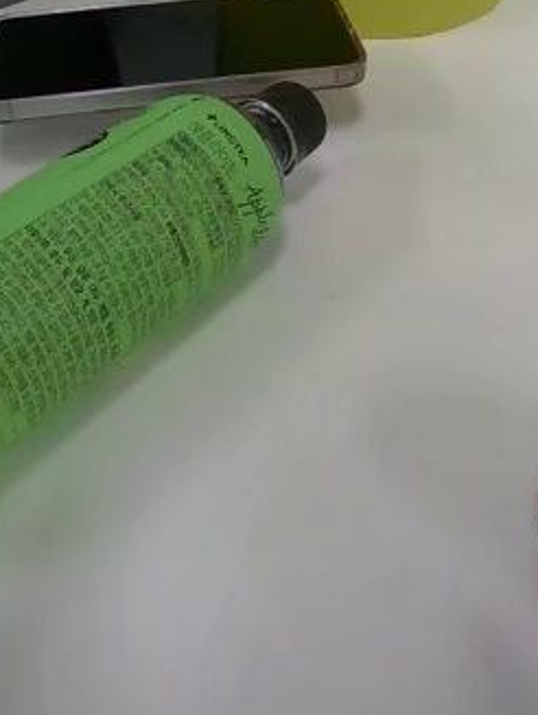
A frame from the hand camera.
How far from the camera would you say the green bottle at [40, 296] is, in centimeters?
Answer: 22.7 cm
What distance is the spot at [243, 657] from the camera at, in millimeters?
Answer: 218 mm
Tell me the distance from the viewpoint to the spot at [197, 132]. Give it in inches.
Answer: 10.4 in
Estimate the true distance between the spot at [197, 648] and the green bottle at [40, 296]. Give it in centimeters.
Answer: 9.8 cm
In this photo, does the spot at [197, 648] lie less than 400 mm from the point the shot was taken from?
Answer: yes
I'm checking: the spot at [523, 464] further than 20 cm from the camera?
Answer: yes
